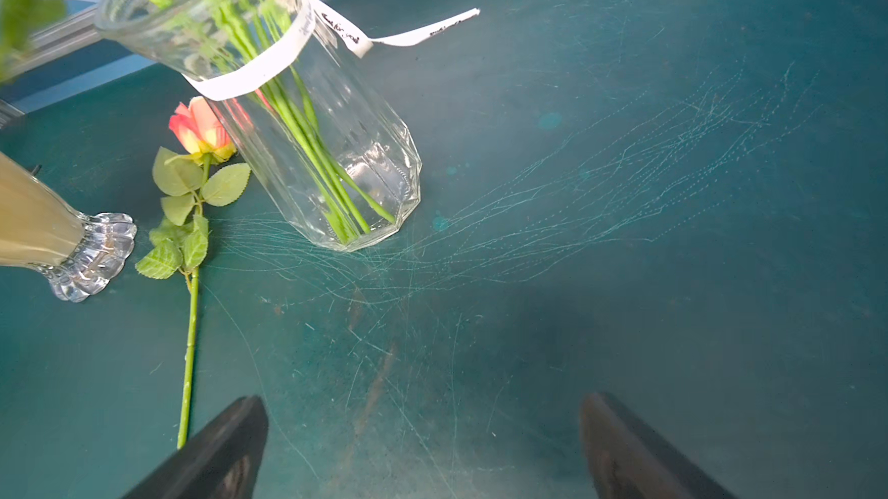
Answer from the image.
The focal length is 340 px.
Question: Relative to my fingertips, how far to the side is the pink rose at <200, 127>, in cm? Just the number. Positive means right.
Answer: -22.6

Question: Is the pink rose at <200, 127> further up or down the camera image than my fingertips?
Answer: up

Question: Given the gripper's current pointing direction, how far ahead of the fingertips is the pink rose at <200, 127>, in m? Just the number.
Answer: 0.293

